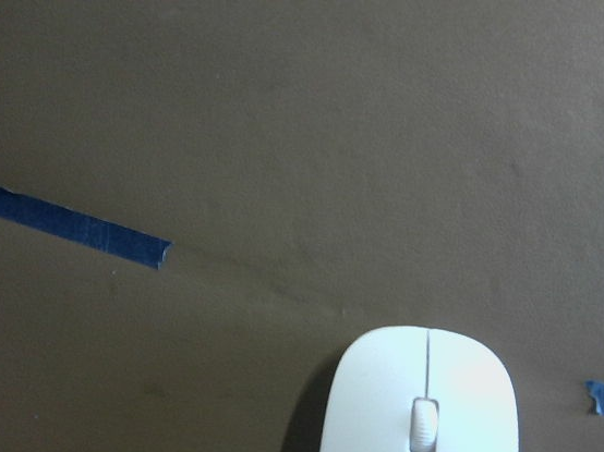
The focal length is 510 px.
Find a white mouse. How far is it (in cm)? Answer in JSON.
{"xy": [419, 438], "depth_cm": 14.1}
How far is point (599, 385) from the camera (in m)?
0.16
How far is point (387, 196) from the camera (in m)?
0.17
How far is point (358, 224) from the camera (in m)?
0.17
